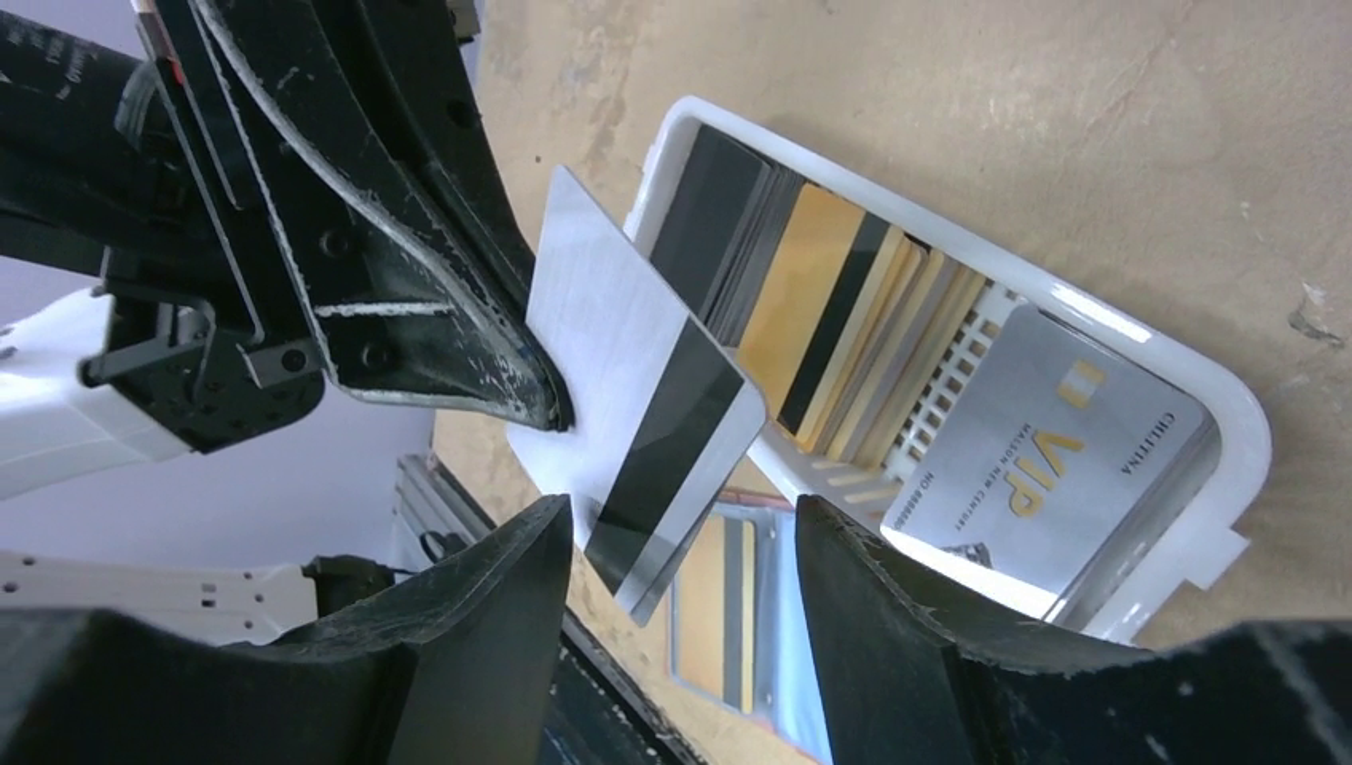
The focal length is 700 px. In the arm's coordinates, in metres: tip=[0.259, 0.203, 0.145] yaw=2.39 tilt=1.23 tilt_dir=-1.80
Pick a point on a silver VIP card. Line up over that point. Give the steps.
Silver VIP card: pixel (1067, 431)
Spot straight below the gripper: (679, 514)
Error right in the image ~ 0.035 m
Error up in the image ~ 0.020 m
Image right, in the arm's axes = (cos(yaw), sin(yaw)) = (cos(2.39), sin(2.39)) = (-0.731, 0.683)
Image up, in the arm's axes = (-sin(yaw), cos(yaw)) = (-0.683, -0.731)
Move = error right * image right + error up * image up = 0.035 * (-0.731, 0.683) + 0.020 * (-0.683, -0.731) = (-0.039, 0.009) m
New position = tip + move = (0.259, 0.203) + (-0.039, 0.009) = (0.220, 0.212) m
Length of the move = sqrt((-0.039)**2 + 0.009**2) = 0.040 m
Lined up already (within 0.02 m)? 0.040 >= 0.02, so no
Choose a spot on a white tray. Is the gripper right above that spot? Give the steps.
White tray: pixel (1199, 545)
Spot straight below the gripper: (679, 514)
Error right in the image ~ 0.064 m
Error up in the image ~ -0.007 m
Image right, in the arm's axes = (cos(yaw), sin(yaw)) = (cos(2.39), sin(2.39)) = (-0.731, 0.683)
Image up, in the arm's axes = (-sin(yaw), cos(yaw)) = (-0.683, -0.731)
Move = error right * image right + error up * image up = 0.064 * (-0.731, 0.683) + (-0.007) * (-0.683, -0.731) = (-0.042, 0.049) m
New position = tip + move = (0.259, 0.203) + (-0.042, 0.049) = (0.217, 0.252) m
Length of the move = sqrt((-0.042)**2 + 0.049**2) = 0.065 m
Lined up (within 0.02 m)? 0.065 >= 0.02, so no
